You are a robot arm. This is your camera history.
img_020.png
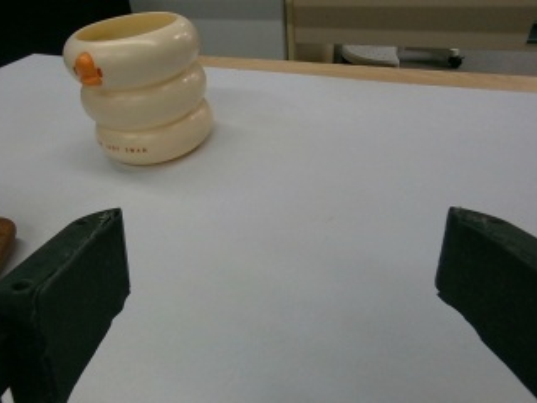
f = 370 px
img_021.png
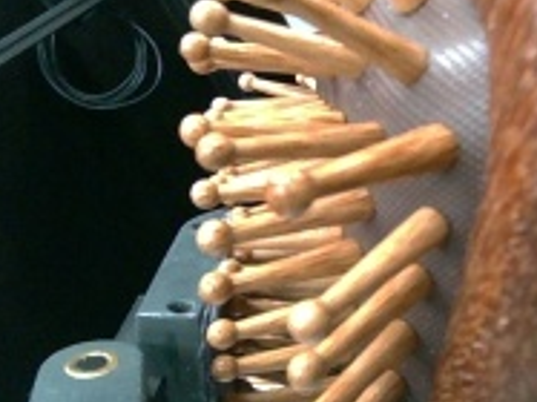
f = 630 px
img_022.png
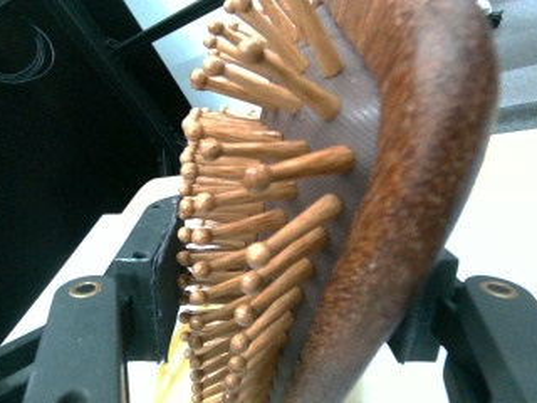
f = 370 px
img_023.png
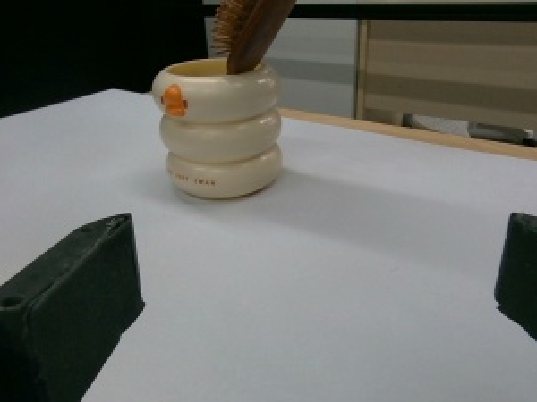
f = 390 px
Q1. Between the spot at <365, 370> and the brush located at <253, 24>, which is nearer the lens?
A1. spot at <365, 370>

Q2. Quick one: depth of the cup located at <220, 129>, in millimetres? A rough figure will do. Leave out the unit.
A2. 296

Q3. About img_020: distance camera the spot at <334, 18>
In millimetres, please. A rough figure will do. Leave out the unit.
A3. 1357

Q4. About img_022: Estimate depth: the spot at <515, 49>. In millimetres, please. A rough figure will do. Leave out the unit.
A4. 1364

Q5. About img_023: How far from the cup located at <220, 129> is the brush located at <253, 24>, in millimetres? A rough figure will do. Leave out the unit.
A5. 78

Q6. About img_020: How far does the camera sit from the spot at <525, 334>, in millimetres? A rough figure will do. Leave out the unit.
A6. 74

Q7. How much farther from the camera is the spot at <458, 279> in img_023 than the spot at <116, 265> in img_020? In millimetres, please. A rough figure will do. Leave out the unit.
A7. 137

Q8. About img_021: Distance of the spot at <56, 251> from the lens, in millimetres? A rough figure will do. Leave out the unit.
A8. 1310

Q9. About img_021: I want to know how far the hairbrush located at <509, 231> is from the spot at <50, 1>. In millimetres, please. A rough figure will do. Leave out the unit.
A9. 1400

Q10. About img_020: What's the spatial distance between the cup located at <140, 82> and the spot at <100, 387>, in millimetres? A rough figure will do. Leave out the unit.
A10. 192

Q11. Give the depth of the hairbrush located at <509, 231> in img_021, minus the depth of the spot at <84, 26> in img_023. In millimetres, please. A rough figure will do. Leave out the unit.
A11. -1351

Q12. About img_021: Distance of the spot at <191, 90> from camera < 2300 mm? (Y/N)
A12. Y.

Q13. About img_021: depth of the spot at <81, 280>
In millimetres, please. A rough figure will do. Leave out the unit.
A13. 1339

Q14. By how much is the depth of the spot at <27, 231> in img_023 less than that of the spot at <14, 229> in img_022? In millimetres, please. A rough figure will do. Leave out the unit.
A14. 801

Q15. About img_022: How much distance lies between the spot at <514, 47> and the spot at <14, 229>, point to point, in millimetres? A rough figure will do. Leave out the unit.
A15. 1830

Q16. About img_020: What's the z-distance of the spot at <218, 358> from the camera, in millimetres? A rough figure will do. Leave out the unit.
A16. 167

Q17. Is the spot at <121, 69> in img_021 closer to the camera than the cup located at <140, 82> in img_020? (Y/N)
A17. N.

